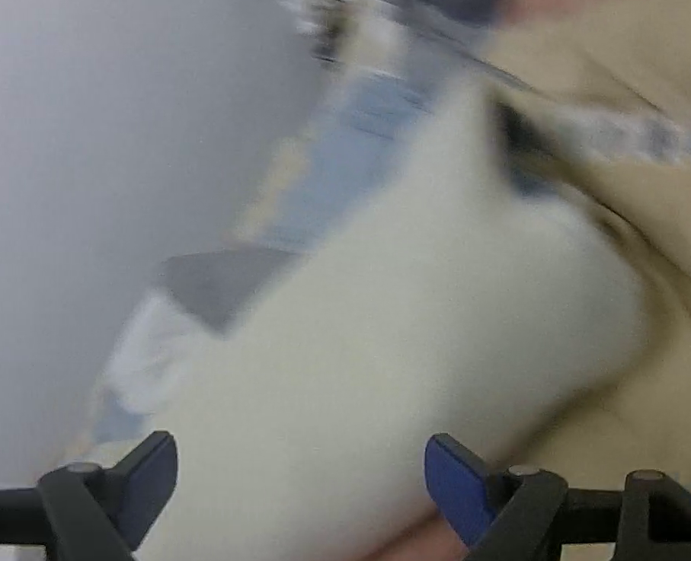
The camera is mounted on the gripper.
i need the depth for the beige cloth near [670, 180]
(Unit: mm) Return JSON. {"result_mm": 220}
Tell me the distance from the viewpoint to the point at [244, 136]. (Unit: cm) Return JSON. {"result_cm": 110.8}
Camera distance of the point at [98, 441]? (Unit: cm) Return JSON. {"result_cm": 65.3}
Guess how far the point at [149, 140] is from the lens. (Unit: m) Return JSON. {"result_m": 1.054}
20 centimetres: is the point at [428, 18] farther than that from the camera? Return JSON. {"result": true}
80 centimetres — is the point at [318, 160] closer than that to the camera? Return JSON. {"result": true}
